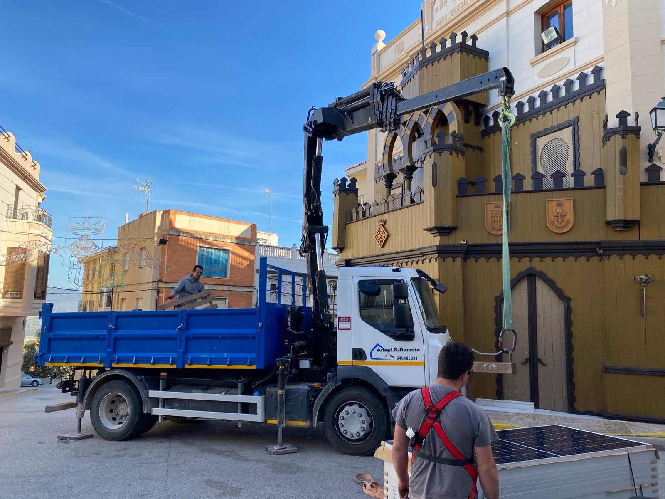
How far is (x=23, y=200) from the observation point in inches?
1020

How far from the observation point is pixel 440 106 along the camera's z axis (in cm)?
1304

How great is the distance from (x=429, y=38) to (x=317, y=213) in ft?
30.6

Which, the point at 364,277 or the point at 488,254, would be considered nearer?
the point at 364,277

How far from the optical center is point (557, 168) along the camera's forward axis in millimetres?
11727

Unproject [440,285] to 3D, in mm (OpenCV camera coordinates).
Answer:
(1659, 546, 7926)

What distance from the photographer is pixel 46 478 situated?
20.1 ft

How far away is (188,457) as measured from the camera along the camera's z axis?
23.4 ft

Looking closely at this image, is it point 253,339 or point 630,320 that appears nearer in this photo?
point 253,339

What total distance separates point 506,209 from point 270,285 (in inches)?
154

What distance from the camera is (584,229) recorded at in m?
9.72

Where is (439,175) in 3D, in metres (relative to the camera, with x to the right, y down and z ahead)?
(2.20, -1.52, 10.64)

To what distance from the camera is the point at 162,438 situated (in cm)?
848

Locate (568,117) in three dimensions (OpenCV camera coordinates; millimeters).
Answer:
(5279, -2939, 11516)

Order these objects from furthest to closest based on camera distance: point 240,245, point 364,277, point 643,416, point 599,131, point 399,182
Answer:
point 240,245 > point 399,182 > point 599,131 > point 643,416 > point 364,277

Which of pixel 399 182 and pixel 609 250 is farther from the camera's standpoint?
pixel 399 182

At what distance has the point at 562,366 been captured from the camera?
9742 millimetres

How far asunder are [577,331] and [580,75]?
224 inches

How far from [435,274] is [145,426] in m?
6.11

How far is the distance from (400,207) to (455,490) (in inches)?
368

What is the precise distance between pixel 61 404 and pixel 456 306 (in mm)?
7477

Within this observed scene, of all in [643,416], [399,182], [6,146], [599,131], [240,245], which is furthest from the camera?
[240,245]

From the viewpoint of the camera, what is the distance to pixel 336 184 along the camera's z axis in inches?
553
